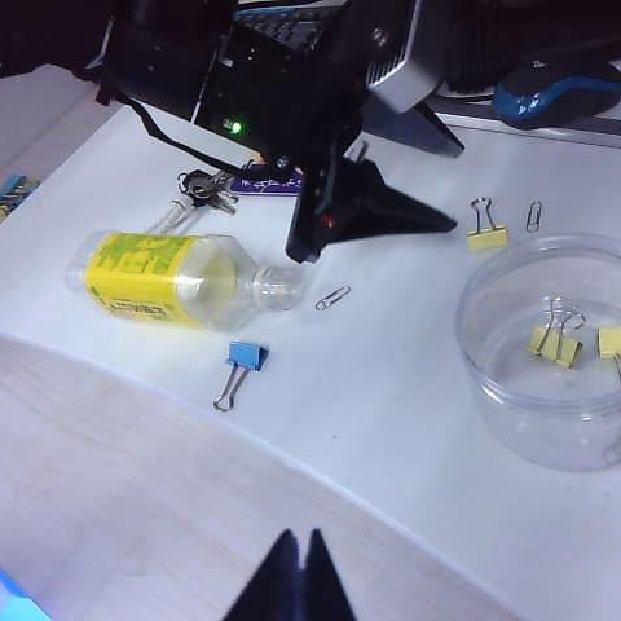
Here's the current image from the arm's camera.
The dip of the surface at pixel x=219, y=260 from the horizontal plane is 30 deg.
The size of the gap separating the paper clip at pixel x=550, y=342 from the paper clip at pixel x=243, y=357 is 16.9 cm.
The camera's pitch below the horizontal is 47 deg.
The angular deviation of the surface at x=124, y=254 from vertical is 86 deg.
